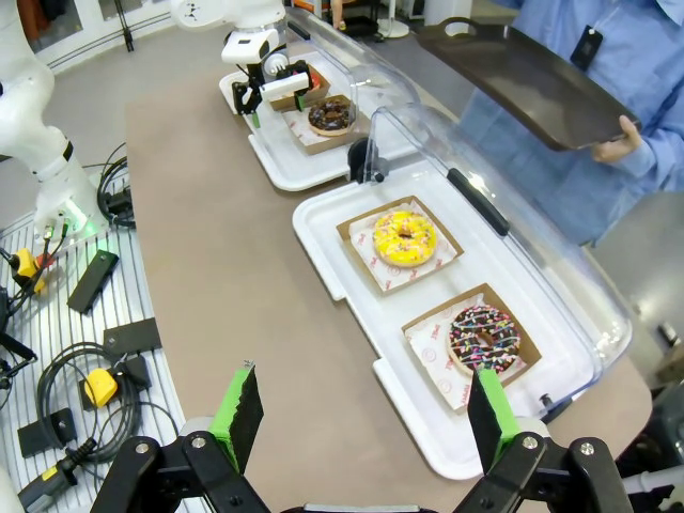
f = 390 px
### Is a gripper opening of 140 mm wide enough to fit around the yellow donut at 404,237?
Yes.

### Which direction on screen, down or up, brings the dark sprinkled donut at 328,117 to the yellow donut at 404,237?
Down.

